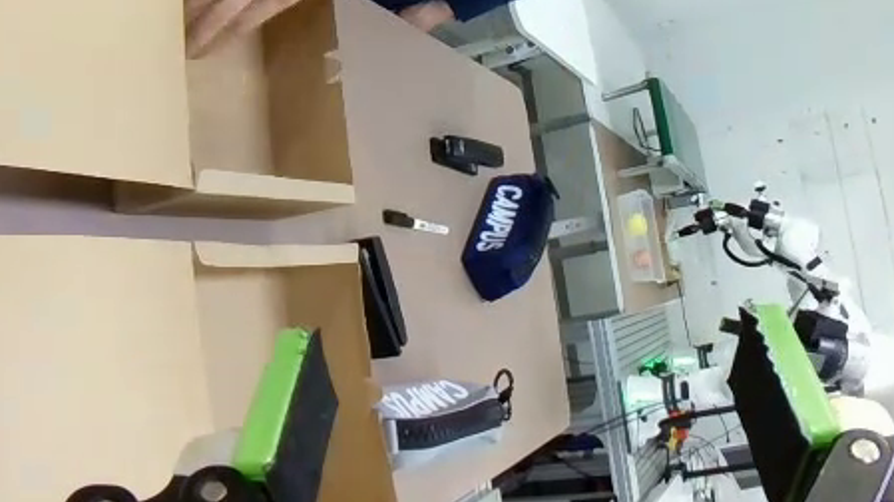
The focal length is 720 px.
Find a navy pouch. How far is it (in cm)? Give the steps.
Location: (502, 240)
Edges: (472, 223), (544, 249)
Size in pixels = sqrt((544 - 472)^2 + (249 - 223)^2) = 77 px
Actual size: about 11.2 cm
Depth = focal length * actual size / size in pixels = 720 * 11.2 / 77 = 104.7 cm
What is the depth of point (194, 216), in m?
0.52
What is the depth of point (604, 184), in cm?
196.3
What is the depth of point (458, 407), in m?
0.68
